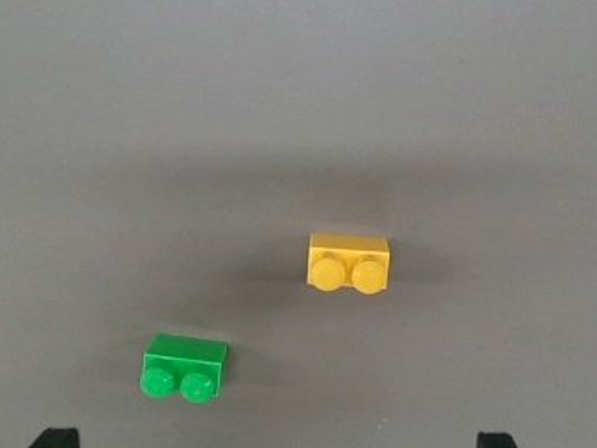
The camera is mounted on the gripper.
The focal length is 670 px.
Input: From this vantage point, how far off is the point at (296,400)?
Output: 0.599m
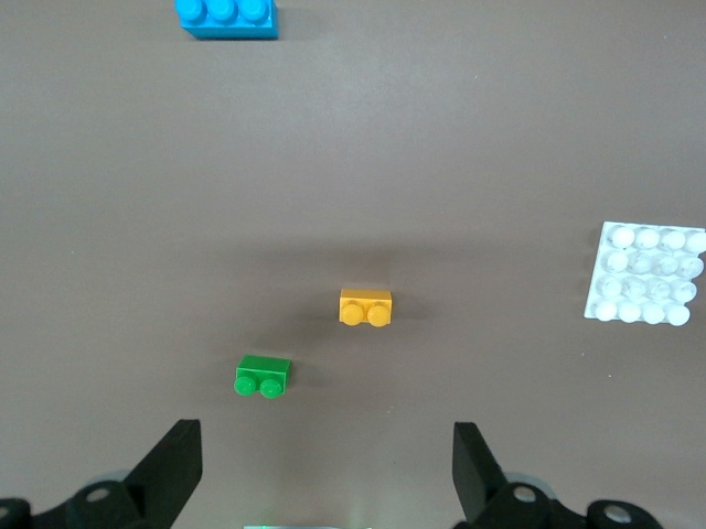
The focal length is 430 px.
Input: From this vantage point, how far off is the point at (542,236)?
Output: 0.535m
